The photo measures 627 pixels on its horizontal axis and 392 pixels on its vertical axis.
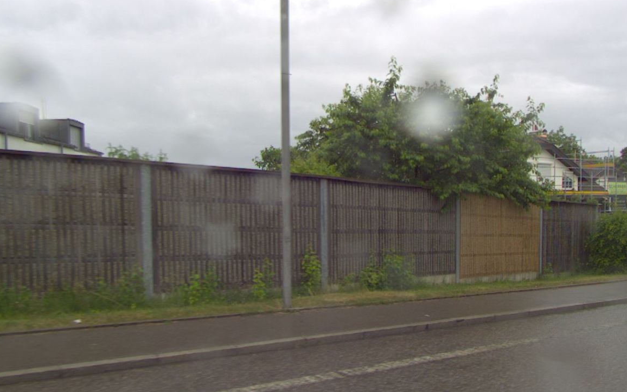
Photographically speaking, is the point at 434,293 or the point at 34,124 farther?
the point at 34,124

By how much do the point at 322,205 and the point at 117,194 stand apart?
4107mm

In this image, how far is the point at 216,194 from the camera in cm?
972

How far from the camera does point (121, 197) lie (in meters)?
8.81

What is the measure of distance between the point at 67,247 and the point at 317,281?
187 inches

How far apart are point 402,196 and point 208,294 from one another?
5568mm

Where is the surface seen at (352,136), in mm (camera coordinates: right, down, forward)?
(926, -1358, 12907)

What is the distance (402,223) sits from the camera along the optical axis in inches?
507

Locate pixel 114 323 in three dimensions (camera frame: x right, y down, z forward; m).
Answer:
(-2.70, 1.66, 7.08)

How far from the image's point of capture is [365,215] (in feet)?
39.3

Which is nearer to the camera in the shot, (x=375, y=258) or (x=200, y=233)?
(x=200, y=233)

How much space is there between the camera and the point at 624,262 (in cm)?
1879

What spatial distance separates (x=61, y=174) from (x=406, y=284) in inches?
292

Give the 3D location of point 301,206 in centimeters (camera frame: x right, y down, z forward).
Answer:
(-24, 21, 1071)

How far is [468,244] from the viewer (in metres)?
14.9

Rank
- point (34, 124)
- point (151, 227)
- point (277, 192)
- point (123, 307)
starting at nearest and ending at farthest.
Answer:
point (123, 307)
point (151, 227)
point (277, 192)
point (34, 124)

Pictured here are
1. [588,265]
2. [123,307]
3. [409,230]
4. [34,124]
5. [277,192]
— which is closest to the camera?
[123,307]

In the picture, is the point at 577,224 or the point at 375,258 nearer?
the point at 375,258

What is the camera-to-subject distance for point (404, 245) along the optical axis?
12.9 metres

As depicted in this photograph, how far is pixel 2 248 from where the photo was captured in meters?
7.87

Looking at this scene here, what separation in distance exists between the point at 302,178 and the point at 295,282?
2.00 metres

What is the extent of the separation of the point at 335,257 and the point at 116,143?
4.85m

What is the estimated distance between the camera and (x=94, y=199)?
28.2 feet
